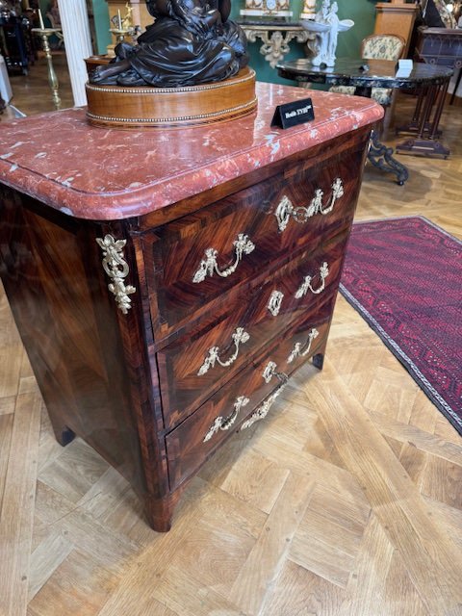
Is it the carved wood pedestal near (172, 103) or the black marble tabletop near (365, 73) that's closer to the camera? carved wood pedestal
The carved wood pedestal near (172, 103) — how long is it? Report lengths in meters. Just the number. 0.43
How much does the black marble tabletop near (365, 73) measure along its longest side? Report lengths in meters. Just the number. 1.01
